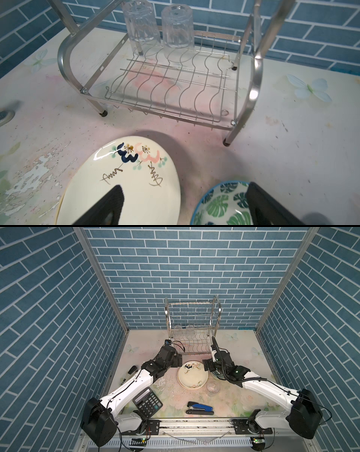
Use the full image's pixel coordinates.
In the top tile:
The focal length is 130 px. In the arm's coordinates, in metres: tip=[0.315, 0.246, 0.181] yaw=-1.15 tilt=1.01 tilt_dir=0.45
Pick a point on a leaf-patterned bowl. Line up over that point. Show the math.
Leaf-patterned bowl: pixel (218, 206)
Spot straight below the gripper: (185, 195)
Error right in the image ≈ 0.047 m
Error up in the image ≈ -0.015 m
Image right, in the arm's axes = (cos(yaw), sin(yaw)) = (cos(-1.15), sin(-1.15)) = (0.408, -0.913)
Image up, in the arm's axes = (-sin(yaw), cos(yaw)) = (0.913, 0.408)
Move = error right · image right + error up · image up = 0.047 · (0.408, -0.913) + (-0.015) · (0.913, 0.408) = (0.005, -0.049) m
Goal = tip + move = (0.315, 0.246) + (0.005, -0.049) = (0.320, 0.197) m
Distance to move = √(0.005² + (-0.049)²) = 0.049 m
Lined up to begin with (within 0.02 m)? 0.049 ≥ 0.02, so no
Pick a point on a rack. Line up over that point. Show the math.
Rack: pixel (256, 77)
Spot straight below the gripper: (185, 195)
Error right in the image ≈ 0.100 m
Error up in the image ≈ 0.125 m
Image right, in the arm's axes = (cos(yaw), sin(yaw)) = (cos(-1.15), sin(-1.15)) = (0.408, -0.913)
Image up, in the arm's axes = (-sin(yaw), cos(yaw)) = (0.913, 0.408)
Move = error right · image right + error up · image up = 0.100 · (0.408, -0.913) + 0.125 · (0.913, 0.408) = (0.155, -0.040) m
Goal = tip + move = (0.315, 0.246) + (0.155, -0.040) = (0.470, 0.206) m
Distance to move = √(0.155² + (-0.040)²) = 0.160 m
Lined up to begin with (within 0.02 m)? 0.160 ≥ 0.02, so no
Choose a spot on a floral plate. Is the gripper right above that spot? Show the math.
Floral plate: pixel (136, 175)
Spot straight below the gripper: (185, 195)
Error right in the image ≈ -0.089 m
Error up in the image ≈ 0.029 m
Image right, in the arm's axes = (cos(yaw), sin(yaw)) = (cos(-1.15), sin(-1.15)) = (0.408, -0.913)
Image up, in the arm's axes = (-sin(yaw), cos(yaw)) = (0.913, 0.408)
Move = error right · image right + error up · image up = -0.089 · (0.408, -0.913) + 0.029 · (0.913, 0.408) = (-0.010, 0.093) m
Goal = tip + move = (0.315, 0.246) + (-0.010, 0.093) = (0.305, 0.339) m
Distance to move = √((-0.010)² + 0.093²) = 0.094 m
Lined up (within 0.02 m)? 0.094 ≥ 0.02, so no
